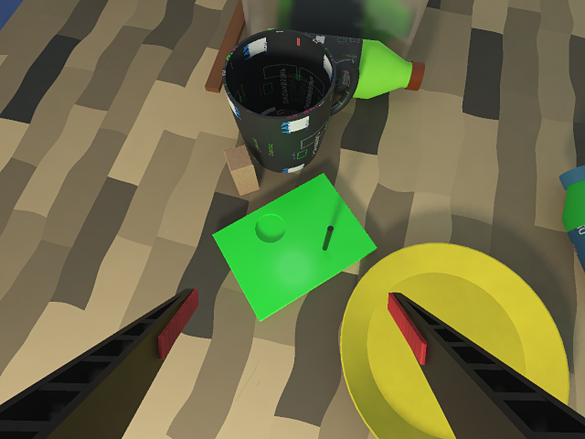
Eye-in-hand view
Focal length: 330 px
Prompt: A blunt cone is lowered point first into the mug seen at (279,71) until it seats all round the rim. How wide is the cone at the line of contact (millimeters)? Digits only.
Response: 91

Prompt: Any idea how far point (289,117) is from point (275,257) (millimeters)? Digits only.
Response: 132

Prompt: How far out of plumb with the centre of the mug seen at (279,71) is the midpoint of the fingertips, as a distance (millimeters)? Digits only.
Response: 196

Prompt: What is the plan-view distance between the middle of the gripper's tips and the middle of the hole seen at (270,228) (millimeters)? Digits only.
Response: 93

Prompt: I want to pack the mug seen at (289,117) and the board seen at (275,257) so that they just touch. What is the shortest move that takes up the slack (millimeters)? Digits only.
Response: 18

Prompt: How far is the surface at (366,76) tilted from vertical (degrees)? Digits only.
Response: 34

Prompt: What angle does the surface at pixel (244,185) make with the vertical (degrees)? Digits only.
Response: 0

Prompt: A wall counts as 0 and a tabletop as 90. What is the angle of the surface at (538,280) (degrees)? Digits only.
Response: 90

